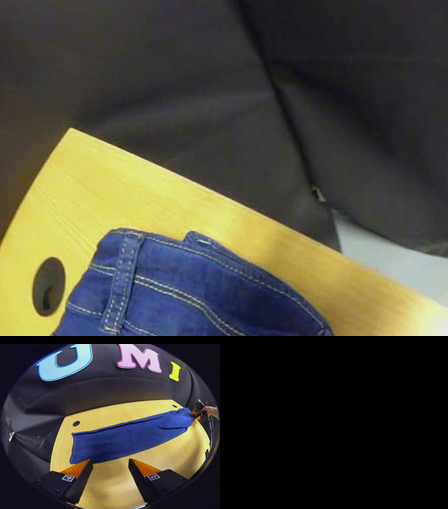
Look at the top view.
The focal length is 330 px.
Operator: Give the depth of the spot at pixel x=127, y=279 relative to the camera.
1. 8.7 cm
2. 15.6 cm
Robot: 2
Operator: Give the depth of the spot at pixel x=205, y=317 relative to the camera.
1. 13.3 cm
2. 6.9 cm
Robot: 1
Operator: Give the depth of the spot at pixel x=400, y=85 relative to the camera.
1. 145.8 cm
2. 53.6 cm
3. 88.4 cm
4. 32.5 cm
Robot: 4
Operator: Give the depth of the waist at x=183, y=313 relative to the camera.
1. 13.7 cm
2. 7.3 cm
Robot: 1
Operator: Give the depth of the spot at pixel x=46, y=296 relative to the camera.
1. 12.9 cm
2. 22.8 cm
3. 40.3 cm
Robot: 2
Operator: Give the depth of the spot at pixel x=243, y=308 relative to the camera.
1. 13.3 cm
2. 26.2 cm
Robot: 1
